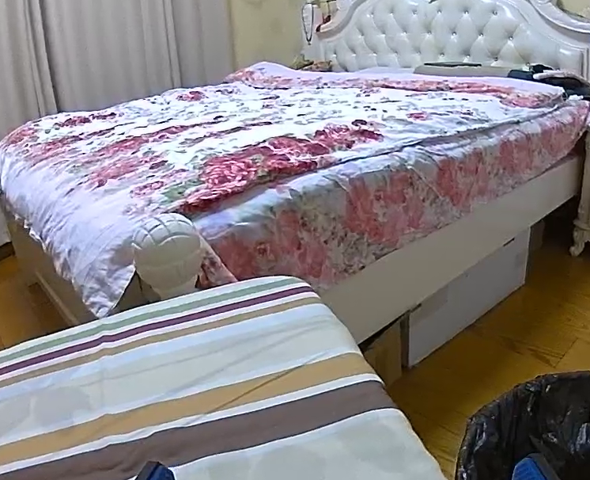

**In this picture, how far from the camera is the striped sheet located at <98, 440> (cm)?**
Roughly 26.7 centimeters from the viewpoint.

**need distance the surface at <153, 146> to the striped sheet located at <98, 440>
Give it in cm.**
About 92.7 centimeters, straight-line.

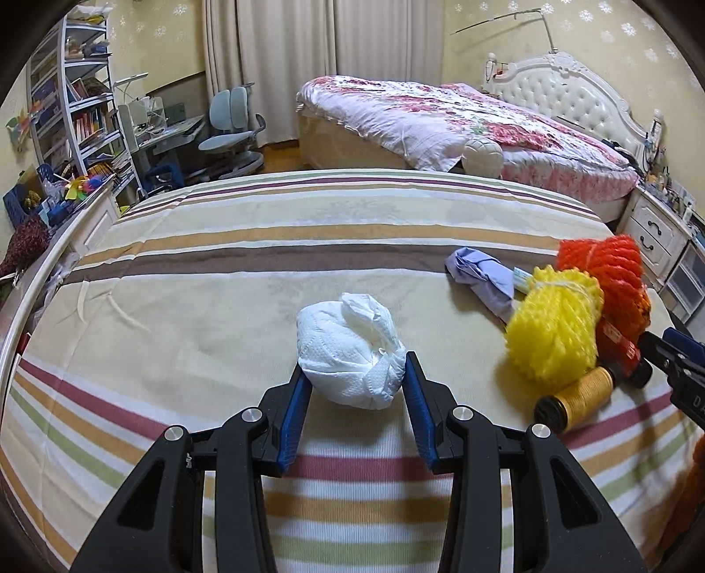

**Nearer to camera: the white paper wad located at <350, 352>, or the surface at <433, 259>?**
Going with the white paper wad located at <350, 352>.

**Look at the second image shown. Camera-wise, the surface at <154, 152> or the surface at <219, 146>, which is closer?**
The surface at <154, 152> is closer to the camera.

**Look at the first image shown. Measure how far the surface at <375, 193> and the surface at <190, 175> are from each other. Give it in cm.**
Close to 32.9 centimeters.

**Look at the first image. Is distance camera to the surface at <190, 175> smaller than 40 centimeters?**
Nope.

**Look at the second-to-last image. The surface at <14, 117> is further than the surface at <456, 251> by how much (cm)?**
125.2 centimeters, approximately.

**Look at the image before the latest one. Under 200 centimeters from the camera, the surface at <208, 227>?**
Yep.

